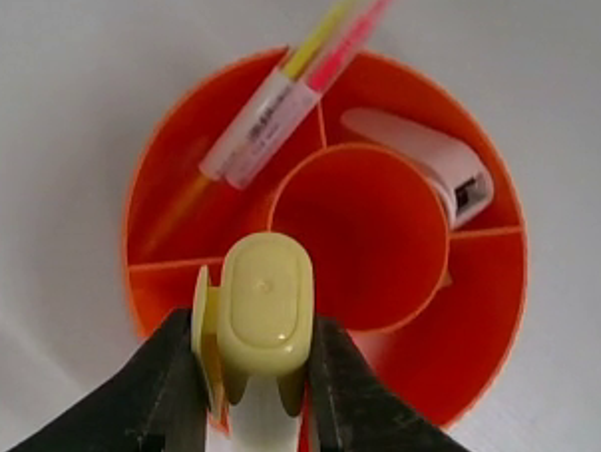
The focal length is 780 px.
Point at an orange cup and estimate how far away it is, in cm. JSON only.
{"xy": [357, 204], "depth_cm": 29.6}
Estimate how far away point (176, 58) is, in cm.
36.2
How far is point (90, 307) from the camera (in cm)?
33.7
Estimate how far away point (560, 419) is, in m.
0.388
